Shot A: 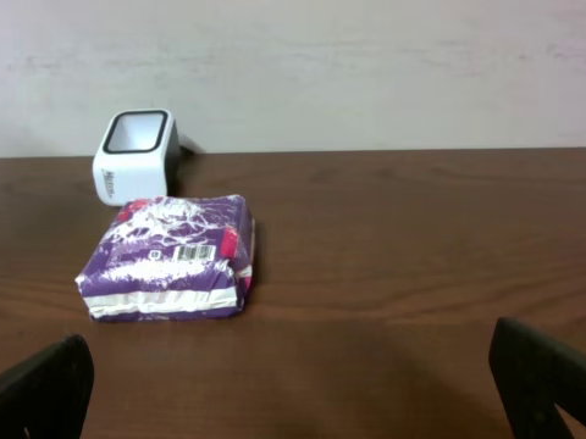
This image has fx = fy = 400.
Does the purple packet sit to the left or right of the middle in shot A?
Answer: left
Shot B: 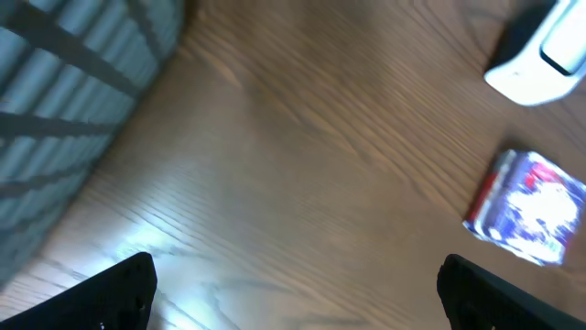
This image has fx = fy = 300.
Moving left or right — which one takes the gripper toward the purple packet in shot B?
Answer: right
